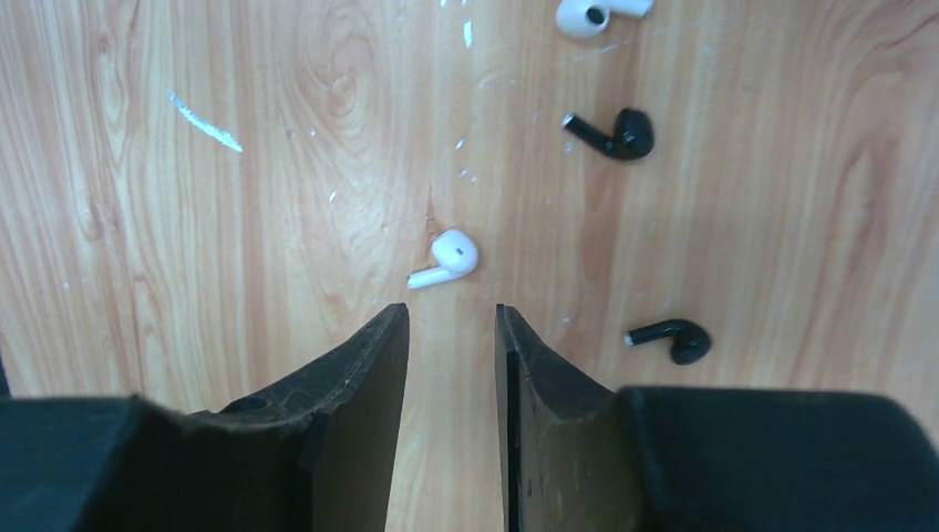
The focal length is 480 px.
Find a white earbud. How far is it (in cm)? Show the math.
Location: (454, 252)
Edges: (420, 287), (470, 238)
Apparent size = √((470 − 420)² + (287 − 238)²) = 70 px
Physical size ≈ 2.9 cm
Depth = focal length × physical size / apparent size = 480 × 2.9 / 70 = 19.9 cm
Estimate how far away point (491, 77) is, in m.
0.171
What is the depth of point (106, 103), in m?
0.184
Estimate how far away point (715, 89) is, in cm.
16.7
